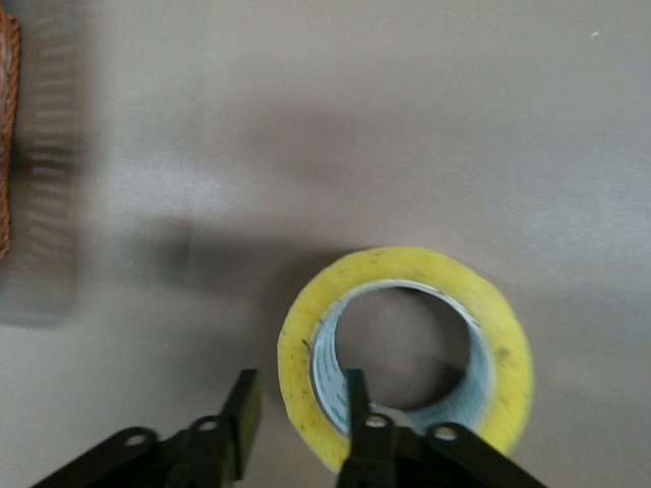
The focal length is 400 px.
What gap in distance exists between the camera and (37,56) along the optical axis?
0.277 m

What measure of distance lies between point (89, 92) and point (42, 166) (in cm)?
6.3

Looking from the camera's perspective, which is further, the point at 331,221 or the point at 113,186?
the point at 113,186

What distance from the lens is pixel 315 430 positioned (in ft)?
0.594

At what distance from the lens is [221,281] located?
9.73 inches

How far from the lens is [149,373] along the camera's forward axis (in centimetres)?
26.0

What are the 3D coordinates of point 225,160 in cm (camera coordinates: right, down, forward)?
(-6.4, -5.3, 24.6)

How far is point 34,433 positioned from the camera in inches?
11.09

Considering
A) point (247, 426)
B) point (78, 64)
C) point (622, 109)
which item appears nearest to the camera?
point (247, 426)

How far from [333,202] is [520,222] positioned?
0.335 feet

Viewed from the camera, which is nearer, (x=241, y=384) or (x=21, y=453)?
(x=241, y=384)

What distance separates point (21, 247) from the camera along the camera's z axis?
11.10 inches

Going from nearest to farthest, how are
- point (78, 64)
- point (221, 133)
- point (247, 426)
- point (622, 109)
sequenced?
1. point (247, 426)
2. point (622, 109)
3. point (221, 133)
4. point (78, 64)

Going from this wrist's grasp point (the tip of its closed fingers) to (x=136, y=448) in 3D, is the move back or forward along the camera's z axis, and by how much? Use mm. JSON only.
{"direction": "back", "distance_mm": 60}

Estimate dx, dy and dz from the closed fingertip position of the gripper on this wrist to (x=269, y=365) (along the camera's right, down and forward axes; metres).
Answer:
(-0.025, 0.013, 0.076)

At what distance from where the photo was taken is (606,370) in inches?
7.75

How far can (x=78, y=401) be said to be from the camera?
0.894 ft

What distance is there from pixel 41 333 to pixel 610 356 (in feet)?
1.175

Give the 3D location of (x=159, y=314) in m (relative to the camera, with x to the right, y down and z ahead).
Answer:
(-0.111, 0.045, 0.258)

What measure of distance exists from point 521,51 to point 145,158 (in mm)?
233

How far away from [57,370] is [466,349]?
27.7 cm

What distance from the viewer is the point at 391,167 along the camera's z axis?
0.730 ft

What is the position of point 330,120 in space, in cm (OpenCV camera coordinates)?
(0.1, -7.3, 23.1)

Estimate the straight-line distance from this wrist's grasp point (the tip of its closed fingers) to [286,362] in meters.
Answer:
0.028

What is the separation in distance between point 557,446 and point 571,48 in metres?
0.206

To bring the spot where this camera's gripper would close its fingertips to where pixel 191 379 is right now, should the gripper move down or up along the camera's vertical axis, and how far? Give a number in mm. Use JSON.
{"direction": "down", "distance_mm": 27}

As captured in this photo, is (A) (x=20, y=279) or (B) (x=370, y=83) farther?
(A) (x=20, y=279)
